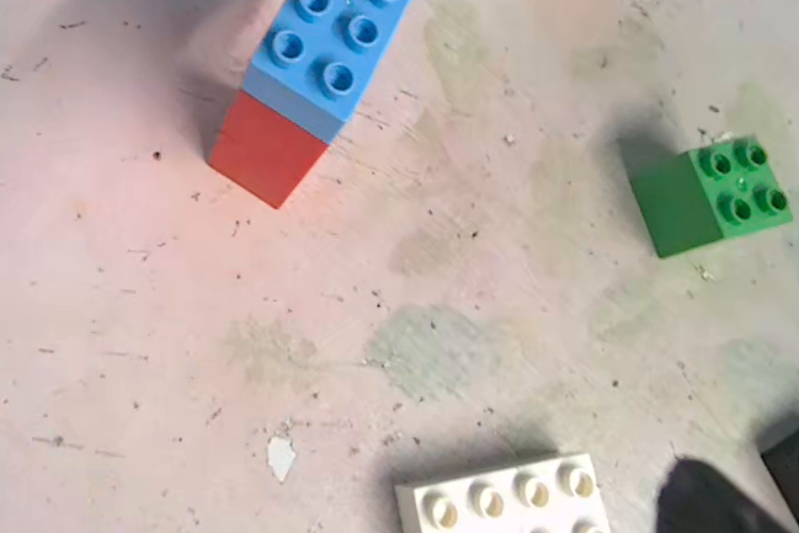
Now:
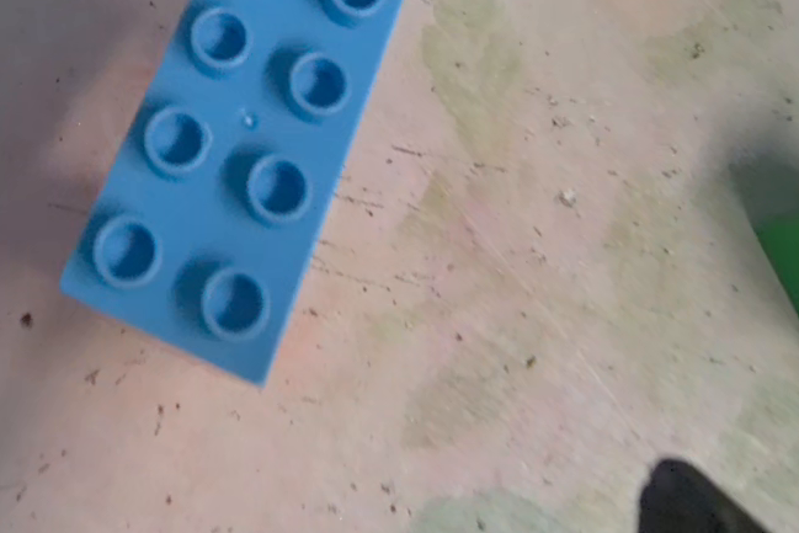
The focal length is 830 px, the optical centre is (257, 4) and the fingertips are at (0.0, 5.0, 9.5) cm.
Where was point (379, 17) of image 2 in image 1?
out of view
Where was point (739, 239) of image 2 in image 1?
[617, 183]
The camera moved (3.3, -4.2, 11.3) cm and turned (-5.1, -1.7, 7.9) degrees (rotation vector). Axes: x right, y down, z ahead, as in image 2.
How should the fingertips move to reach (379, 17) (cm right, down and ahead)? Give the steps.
In image 1: out of view, so can't triangulate
Depth by eye ≈ 12.9 cm
Right of the camera = (x - centre x) · depth / focal length = (379 - 257) · 12.9 / 830 = 1.9 cm
Down from the camera = (y - centre y) · depth / focal length = (17 - 4) · 12.9 / 830 = 0.2 cm
From the fingertips = (right, down, depth) - fingertips = (1.9, 0.2, 12.9) - (0.0, 5.0, 9.5) = (1.9, -4.8, 3.4) cm
Would the fingertips close on that exact spot? no
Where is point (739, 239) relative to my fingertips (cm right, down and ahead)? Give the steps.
In image 1: (617, 183)
Lens distortion: small
Corrected for the turn = (617, 183) rotated by (5.1, 1.7, -7.9) degrees = (658, 56)
Disparity in y = 56 - 239 = -183 px
Pixels from centre = 56 - 4 = 52 px
Depth = (focal length · move down - pixels from centre · move ahead) / disparity = (830 · (-4.2) - 52 · 11.3) / (-183) = (-3486 - 587.6) / (-183) = -4073.6 / (-183) = 22.3 cm
Right of the camera ≈ 13.0 cm
Down from the camera ≈ 5.9 cm
From the fingertips = (right, down, depth) - fingertips = (13.0, 5.9, 22.3) - (0.0, 5.0, 9.5) = (13.0, 0.9, 12.8) cm
Would the fingertips close on that exact spot? no
